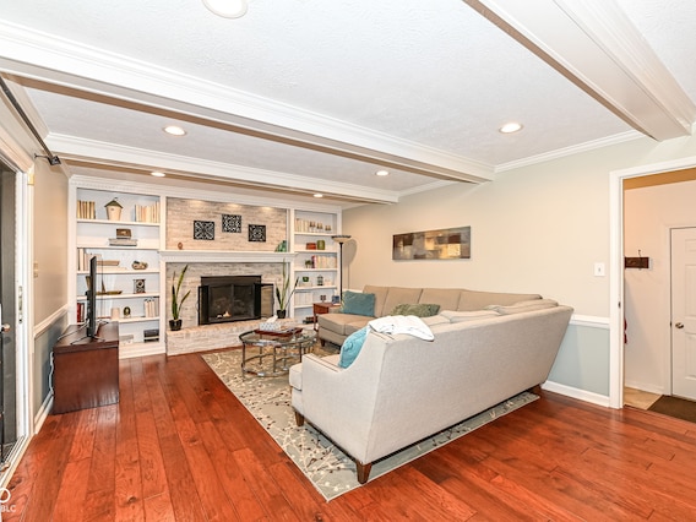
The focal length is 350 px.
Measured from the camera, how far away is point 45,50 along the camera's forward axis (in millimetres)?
1788

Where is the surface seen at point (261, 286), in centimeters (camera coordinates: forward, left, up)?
(601, 147, -43)

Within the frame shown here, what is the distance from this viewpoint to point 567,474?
7.20ft

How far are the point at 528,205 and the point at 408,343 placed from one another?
108 inches

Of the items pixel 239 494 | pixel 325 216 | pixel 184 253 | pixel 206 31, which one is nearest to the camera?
pixel 206 31

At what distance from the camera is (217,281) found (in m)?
5.61

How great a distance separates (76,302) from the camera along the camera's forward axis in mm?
4479

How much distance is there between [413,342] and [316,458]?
1.12m

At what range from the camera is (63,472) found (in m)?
2.25

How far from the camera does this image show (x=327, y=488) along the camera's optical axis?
207 centimetres

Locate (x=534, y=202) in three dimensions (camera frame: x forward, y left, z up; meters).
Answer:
(3.79, -2.04, 0.63)

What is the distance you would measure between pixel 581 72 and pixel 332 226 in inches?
212

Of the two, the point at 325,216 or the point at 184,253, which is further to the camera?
the point at 325,216

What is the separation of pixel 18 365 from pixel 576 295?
15.7 feet

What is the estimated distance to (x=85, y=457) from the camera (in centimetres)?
242

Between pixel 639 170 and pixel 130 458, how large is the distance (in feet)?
15.1

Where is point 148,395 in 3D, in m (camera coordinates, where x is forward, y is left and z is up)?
(3.51, 1.98, -1.34)

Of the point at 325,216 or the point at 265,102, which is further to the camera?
the point at 325,216

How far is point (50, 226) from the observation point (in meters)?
3.43

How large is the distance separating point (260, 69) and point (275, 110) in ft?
1.48

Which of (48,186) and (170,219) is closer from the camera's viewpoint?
(48,186)

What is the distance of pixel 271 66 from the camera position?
2.02 meters

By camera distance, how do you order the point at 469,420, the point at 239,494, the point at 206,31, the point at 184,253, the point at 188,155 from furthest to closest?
the point at 184,253, the point at 188,155, the point at 469,420, the point at 239,494, the point at 206,31
